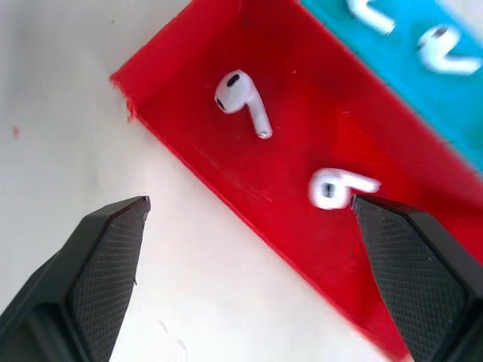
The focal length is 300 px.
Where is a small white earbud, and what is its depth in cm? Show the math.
Pixel: (440, 39)
Endpoints: (428, 31), (463, 75)
Apparent size = sqrt((463 - 428)^2 + (75 - 31)^2) = 56 px
Actual size: about 3.5 cm
Depth = focal length * actual size / apparent size = 300 * 3.5 / 56 = 18.8 cm
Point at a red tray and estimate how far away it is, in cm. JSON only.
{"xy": [336, 118], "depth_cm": 17.9}
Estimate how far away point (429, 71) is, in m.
0.182
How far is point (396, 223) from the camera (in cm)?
7.7
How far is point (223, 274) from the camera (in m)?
0.166
